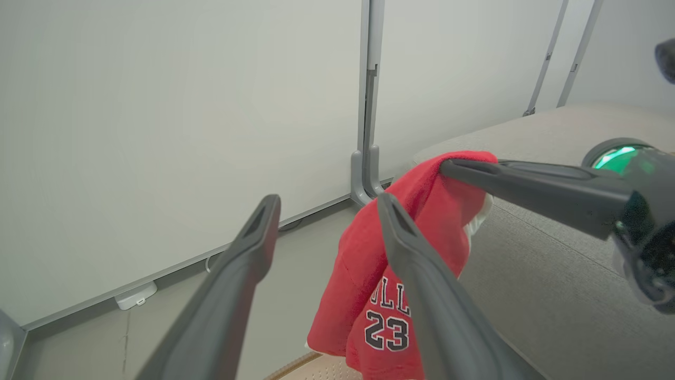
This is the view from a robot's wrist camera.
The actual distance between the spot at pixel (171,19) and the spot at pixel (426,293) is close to 614 mm.
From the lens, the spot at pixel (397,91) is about 848 mm away.
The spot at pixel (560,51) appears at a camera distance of 1173 mm.
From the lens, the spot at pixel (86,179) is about 490 mm away.
